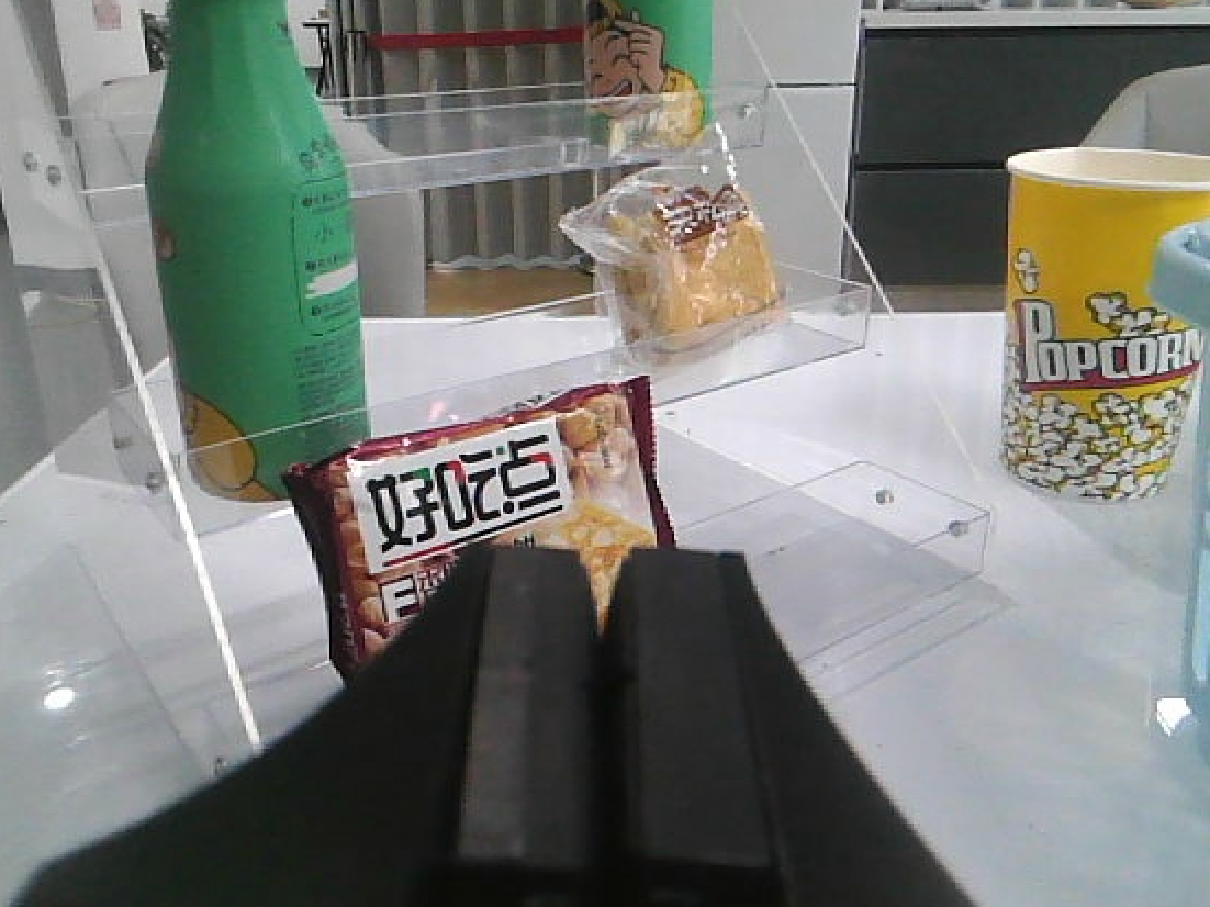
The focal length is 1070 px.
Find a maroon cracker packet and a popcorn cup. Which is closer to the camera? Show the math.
Maroon cracker packet: at (484, 519), depth ≈ 36.7 cm
Popcorn cup: at (1114, 321), depth ≈ 54.6 cm
Depths: 36.7 < 54.6
Closer: maroon cracker packet
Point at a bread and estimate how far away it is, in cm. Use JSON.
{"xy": [690, 264], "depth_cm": 48.0}
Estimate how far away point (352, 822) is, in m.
0.070
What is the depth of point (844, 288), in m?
0.545
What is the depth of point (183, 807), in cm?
7.1
